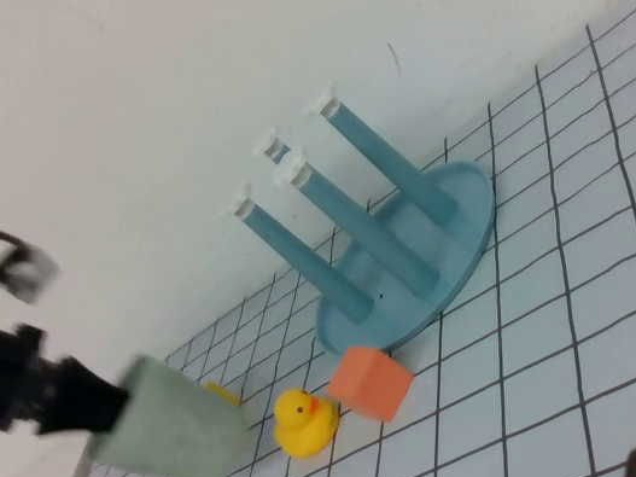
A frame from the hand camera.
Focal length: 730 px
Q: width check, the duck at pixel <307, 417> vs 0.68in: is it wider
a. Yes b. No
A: a
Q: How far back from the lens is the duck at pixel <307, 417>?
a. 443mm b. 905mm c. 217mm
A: a
